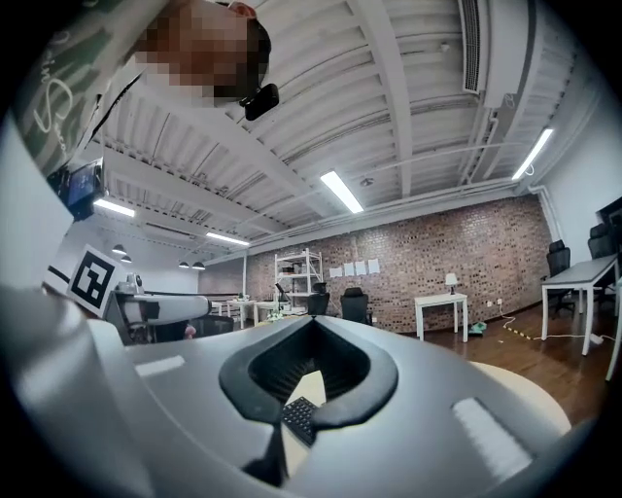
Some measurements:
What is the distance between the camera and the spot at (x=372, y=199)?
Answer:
Approx. 306.3 centimetres
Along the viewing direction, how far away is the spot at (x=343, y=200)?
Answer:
Approx. 206.9 centimetres
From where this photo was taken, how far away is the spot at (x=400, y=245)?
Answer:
Approx. 273.2 centimetres
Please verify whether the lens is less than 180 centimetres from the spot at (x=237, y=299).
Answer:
Nope
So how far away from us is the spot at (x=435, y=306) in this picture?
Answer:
Approx. 215.8 centimetres
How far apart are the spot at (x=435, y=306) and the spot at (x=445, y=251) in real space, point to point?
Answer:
Approx. 106.5 centimetres
